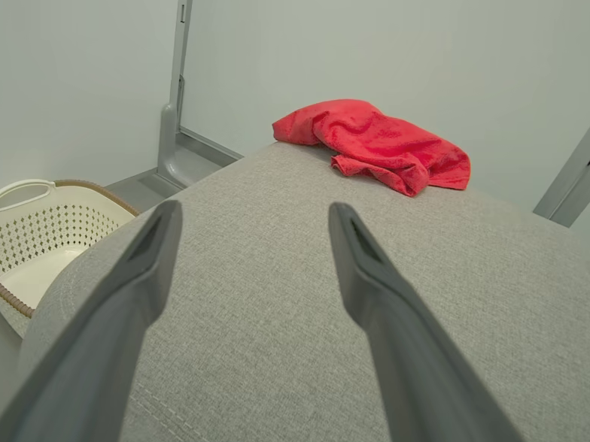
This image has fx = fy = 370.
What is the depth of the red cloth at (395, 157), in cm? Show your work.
Physical span: about 24.3 cm
Edges: (297, 110), (461, 189)
Apparent span = sqrt((461 - 297)^2 + (189 - 110)^2) = 182 px
Distance from the camera = focal length * physical span / apparent span = 370 * 24.3 / 182 = 49.4 cm
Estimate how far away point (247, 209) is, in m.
0.36
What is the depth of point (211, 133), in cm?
114.7
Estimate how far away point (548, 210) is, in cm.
72.8
